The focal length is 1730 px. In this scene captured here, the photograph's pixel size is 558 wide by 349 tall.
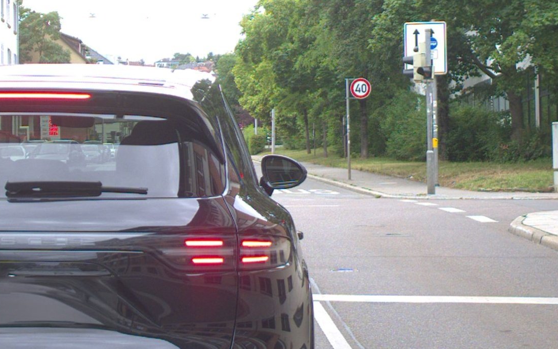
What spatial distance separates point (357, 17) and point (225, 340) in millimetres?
52295

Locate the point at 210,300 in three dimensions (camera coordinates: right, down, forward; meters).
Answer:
(-0.21, 0.38, 5.35)

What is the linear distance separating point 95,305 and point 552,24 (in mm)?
35761

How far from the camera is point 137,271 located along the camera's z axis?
5340 mm

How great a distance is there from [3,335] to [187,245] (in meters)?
0.63

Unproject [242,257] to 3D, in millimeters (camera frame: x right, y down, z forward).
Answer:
(-118, 259, 5511)

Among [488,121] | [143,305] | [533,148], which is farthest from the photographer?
[488,121]

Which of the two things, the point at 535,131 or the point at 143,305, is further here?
the point at 535,131

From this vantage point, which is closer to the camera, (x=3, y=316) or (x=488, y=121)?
(x=3, y=316)

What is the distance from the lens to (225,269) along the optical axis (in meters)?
5.50

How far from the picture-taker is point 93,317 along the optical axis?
17.5ft

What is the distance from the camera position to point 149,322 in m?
5.38

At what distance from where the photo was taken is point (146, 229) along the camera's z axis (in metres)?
5.33

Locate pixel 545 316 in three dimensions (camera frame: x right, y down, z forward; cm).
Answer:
(201, 106, 1319)

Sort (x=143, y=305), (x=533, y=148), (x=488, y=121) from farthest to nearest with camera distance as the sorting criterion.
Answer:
1. (x=488, y=121)
2. (x=533, y=148)
3. (x=143, y=305)

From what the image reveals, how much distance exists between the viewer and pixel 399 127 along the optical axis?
72914 millimetres

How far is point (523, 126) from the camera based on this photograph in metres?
54.1

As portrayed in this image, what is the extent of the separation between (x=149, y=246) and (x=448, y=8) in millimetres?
38484

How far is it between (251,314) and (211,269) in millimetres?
188

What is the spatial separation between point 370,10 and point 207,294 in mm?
46587

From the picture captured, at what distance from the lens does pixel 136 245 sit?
5345mm

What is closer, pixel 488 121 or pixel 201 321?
pixel 201 321

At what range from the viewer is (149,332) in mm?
5440
